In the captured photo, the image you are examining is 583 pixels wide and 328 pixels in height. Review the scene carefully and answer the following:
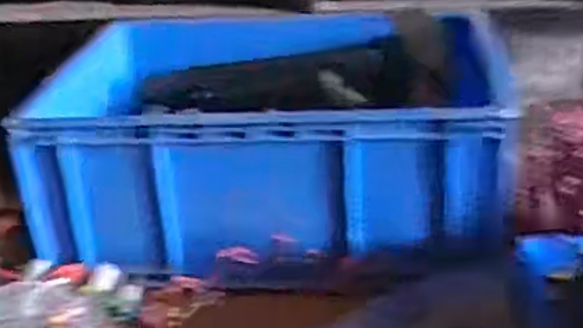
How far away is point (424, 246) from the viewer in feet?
2.645

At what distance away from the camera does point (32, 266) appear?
85.2 cm

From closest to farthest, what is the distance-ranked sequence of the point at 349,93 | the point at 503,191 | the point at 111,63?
the point at 503,191 → the point at 349,93 → the point at 111,63

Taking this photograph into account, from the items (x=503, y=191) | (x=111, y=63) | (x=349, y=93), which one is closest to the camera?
(x=503, y=191)

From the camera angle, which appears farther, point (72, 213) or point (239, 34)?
point (239, 34)

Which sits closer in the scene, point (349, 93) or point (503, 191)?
point (503, 191)

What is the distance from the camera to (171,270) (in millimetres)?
846

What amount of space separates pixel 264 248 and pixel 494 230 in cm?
21.8

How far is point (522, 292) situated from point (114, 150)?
1.313 ft

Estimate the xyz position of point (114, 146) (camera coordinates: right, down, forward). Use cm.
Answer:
(-17.1, -1.7, 82.0)

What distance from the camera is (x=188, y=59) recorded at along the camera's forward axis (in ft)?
3.516

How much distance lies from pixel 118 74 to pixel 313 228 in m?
0.366

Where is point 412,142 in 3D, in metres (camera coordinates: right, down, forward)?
(0.111, -0.020, 0.780)

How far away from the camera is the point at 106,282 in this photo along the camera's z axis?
82.0 cm

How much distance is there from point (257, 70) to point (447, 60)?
0.261m

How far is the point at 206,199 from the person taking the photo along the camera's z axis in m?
0.819

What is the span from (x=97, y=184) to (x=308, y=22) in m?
0.384

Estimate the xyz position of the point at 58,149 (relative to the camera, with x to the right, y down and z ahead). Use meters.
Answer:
(-0.227, -0.014, 0.824)

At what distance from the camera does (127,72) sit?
1.042 metres

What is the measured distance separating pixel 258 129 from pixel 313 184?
0.072 m

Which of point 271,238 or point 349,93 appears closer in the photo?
point 271,238

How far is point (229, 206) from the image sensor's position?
0.817 m

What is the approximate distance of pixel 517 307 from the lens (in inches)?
26.50
